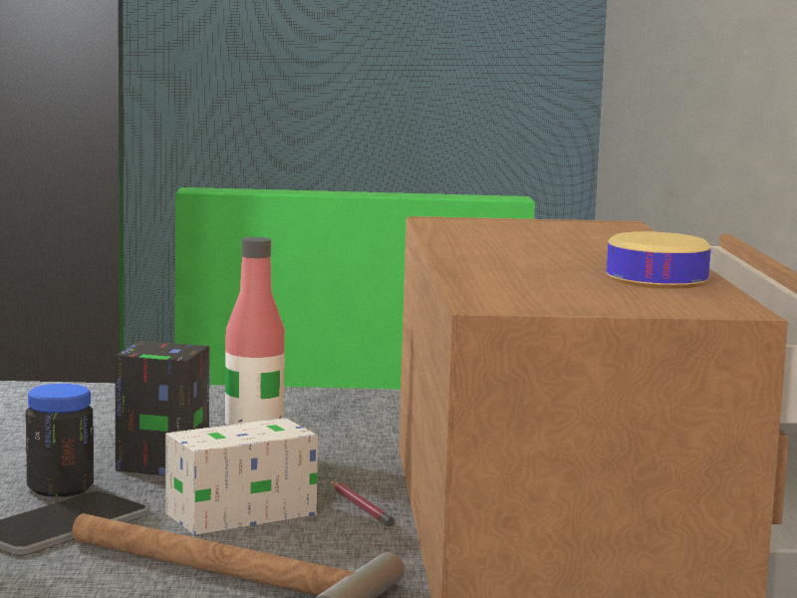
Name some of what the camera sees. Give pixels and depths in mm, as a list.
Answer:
- phone (61, 521): 1406 mm
- box (157, 401): 1559 mm

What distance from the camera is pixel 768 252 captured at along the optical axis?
4.64 metres

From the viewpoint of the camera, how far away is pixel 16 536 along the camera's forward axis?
53.75 inches

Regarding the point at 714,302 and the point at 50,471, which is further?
the point at 50,471

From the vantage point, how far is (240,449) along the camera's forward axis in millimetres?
1414

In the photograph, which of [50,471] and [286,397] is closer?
[50,471]

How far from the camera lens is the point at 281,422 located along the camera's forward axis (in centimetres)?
149.1

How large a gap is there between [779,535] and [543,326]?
1.334ft

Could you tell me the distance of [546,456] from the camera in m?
1.18

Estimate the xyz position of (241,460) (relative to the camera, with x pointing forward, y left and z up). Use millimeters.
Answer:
(1416, 141, -146)

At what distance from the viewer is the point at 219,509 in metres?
1.41

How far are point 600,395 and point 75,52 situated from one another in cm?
167.6

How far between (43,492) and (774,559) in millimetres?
686

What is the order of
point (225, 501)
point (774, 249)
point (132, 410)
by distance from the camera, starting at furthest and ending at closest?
1. point (774, 249)
2. point (132, 410)
3. point (225, 501)

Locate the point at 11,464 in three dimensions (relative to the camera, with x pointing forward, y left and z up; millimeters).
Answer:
(1592, 392, -168)

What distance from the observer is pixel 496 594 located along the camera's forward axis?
119.4 cm

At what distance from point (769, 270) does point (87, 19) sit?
1489mm

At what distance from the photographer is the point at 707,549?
1198 millimetres
